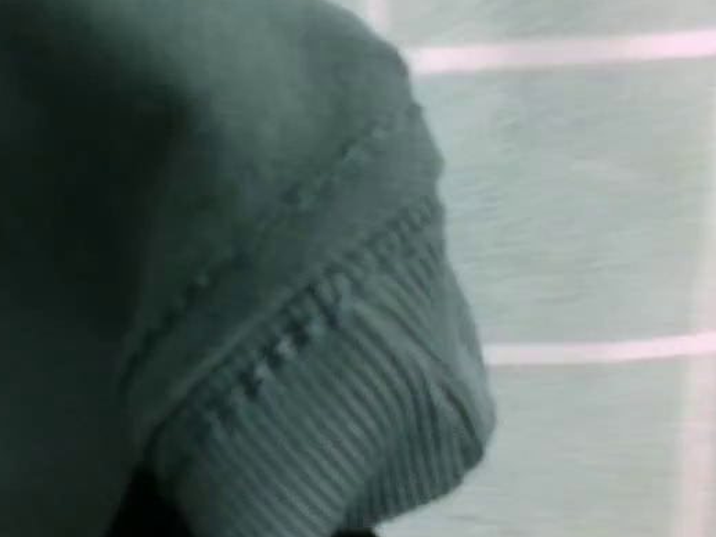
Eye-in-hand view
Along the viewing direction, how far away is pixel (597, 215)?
6.4 in, roughly.
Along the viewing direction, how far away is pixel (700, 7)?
6.2 in, roughly.
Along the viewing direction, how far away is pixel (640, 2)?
6.1 in, roughly.
